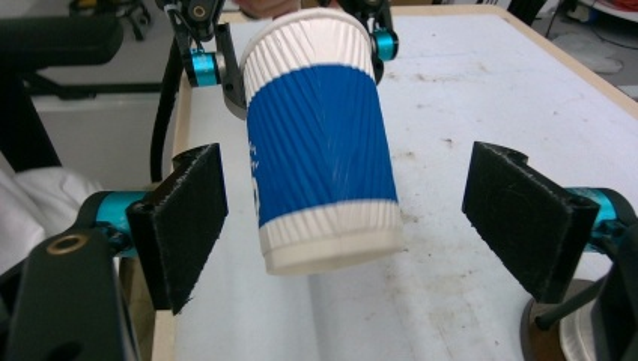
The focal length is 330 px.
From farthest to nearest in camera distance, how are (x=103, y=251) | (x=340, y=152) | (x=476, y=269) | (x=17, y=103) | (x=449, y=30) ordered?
1. (x=449, y=30)
2. (x=17, y=103)
3. (x=476, y=269)
4. (x=340, y=152)
5. (x=103, y=251)

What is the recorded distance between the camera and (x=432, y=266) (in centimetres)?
23.9

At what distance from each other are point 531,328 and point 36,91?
73.74 inches

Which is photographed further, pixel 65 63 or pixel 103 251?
pixel 65 63

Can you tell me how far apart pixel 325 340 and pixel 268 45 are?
172 mm

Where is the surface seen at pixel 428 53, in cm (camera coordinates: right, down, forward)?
(15.6, -18.1, 46.1)

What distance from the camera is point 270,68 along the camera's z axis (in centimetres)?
11.6

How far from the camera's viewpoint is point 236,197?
10.77 inches

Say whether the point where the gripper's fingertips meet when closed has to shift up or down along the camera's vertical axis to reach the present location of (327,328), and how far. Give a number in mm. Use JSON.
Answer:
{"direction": "down", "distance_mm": 86}

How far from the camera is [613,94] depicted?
0.416 m

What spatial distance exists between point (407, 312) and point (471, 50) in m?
0.415

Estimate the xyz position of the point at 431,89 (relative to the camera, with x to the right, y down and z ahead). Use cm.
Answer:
(13.8, -11.2, 39.9)

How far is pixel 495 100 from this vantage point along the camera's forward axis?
0.391 m

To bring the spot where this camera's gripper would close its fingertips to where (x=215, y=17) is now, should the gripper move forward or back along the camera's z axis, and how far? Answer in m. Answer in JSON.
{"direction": "forward", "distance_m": 0.043}

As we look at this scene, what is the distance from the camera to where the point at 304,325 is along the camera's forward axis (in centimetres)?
20.8

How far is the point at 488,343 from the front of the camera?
0.674 feet

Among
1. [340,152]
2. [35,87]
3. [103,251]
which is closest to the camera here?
[103,251]

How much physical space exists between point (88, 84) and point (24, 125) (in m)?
1.330

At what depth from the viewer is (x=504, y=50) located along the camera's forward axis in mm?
481

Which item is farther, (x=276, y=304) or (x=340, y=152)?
(x=276, y=304)

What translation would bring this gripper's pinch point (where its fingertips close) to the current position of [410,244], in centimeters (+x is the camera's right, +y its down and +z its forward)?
(6.2, 4.1, 13.9)

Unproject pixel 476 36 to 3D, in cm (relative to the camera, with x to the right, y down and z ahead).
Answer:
(24.7, -22.6, 50.7)

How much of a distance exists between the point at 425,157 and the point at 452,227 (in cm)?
8.2

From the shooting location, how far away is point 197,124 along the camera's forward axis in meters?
0.335

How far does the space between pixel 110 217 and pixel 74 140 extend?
1509 millimetres

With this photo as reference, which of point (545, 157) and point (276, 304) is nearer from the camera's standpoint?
point (276, 304)

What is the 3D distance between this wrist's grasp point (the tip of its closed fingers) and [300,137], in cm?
2.8
